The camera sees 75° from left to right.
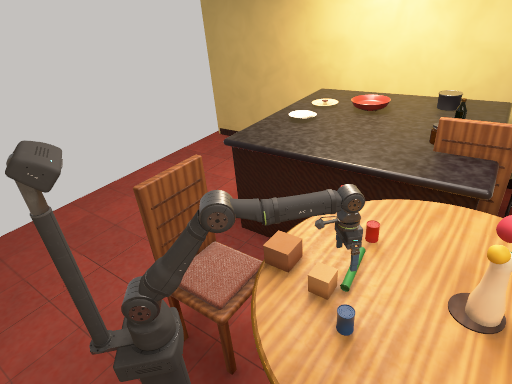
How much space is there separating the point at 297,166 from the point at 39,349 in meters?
2.114

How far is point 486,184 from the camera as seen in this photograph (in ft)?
5.848

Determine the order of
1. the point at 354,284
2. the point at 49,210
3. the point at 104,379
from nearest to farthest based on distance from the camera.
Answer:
the point at 49,210 → the point at 354,284 → the point at 104,379

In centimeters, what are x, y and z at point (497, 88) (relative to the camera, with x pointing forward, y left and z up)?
(307.1, -222.9, 95.5)

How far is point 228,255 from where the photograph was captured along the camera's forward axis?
201.3 cm

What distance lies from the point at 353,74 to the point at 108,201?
3145 millimetres

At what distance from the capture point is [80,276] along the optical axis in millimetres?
1021

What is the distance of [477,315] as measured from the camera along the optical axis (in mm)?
1153

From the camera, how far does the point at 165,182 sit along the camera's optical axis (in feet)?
5.601

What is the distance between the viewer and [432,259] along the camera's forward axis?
4.797ft

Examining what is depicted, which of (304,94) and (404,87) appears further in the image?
(304,94)

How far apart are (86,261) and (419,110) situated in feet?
10.504

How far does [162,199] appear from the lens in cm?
171.8

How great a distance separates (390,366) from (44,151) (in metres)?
1.194

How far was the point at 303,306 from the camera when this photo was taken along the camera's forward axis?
4.255ft

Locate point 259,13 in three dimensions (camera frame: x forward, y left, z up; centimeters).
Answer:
(412.1, -4.3, 221.1)

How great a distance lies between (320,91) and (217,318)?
9.511 ft

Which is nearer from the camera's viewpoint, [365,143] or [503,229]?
[503,229]

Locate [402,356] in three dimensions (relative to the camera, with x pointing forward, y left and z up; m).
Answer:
(1.089, -0.480, -0.539)

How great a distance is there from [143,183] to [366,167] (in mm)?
1321

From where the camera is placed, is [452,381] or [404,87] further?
[404,87]

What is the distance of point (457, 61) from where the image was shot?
10.359 feet

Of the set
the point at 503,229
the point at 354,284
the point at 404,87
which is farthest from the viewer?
the point at 404,87
